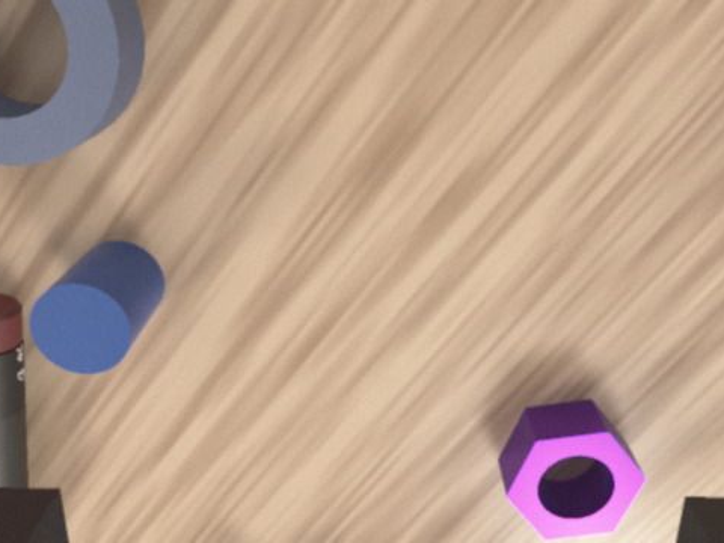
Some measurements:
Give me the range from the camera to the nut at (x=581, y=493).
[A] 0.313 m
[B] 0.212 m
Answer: [B] 0.212 m
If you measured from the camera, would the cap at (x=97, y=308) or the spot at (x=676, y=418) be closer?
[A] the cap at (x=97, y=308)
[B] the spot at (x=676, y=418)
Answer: [A] the cap at (x=97, y=308)
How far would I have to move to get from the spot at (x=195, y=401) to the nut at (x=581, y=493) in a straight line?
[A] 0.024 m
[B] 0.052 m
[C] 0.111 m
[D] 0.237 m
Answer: [C] 0.111 m
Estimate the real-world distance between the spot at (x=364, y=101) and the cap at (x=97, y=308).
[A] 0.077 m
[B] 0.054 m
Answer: [A] 0.077 m
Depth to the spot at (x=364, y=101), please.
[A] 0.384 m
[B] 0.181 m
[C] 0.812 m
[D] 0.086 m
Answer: [B] 0.181 m
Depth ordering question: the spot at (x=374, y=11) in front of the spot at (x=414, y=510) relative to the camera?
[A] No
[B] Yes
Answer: [B] Yes
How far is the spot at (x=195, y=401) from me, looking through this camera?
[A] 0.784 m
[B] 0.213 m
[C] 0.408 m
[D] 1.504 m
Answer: [B] 0.213 m
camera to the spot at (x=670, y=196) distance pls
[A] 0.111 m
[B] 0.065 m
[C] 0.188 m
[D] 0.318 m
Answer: [C] 0.188 m
